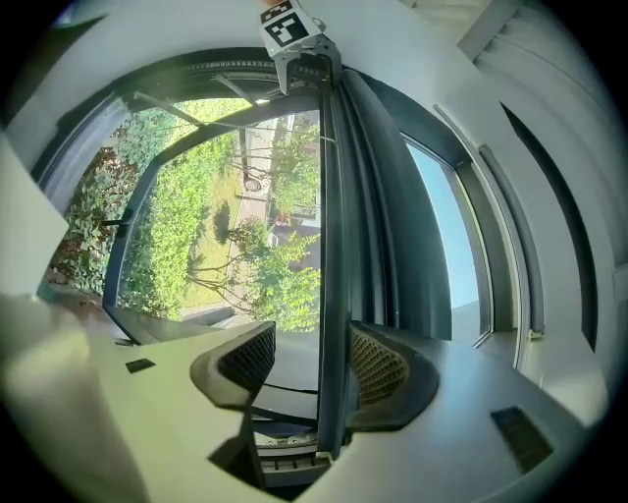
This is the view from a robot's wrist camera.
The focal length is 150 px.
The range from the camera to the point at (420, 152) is 47.6 cm.
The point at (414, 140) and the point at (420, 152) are 6.4 cm apart.
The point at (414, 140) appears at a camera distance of 44.2 cm.
